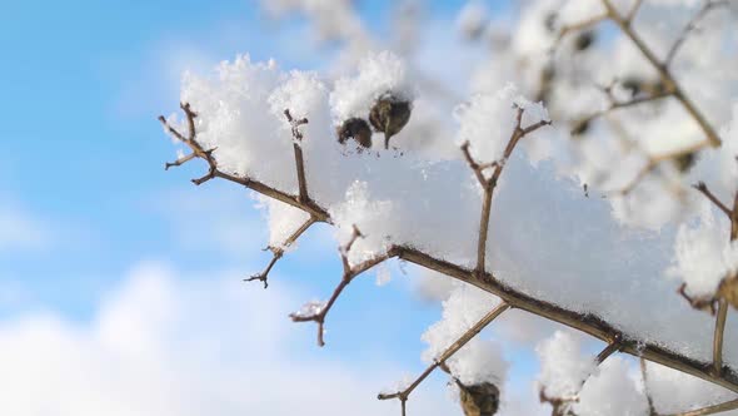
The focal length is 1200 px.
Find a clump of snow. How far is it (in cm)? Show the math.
Location: (474, 351)
Opposite edges: (454, 290), (479, 382)
Apparent size = √((479 - 454)² + (382 - 290)²) = 95 px
Actual size ≈ 1.3 cm
Distance from the camera = focal length × actual size / apparent size = 1200 × 1.3 / 95 = 16.4 cm
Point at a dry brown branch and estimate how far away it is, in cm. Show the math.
Location: (494, 179)
Opposite edges: (477, 271), (519, 107)
Apparent size = √((519 - 477)² + (271 - 107)²) = 169 px
Actual size ≈ 2.2 cm
Distance from the camera = focal length × actual size / apparent size = 1200 × 2.2 / 169 = 15.6 cm
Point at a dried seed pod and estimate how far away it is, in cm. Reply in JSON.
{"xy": [389, 115], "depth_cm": 17.3}
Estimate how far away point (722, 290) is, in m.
0.139
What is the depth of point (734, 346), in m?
0.154
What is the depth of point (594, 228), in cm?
16.4
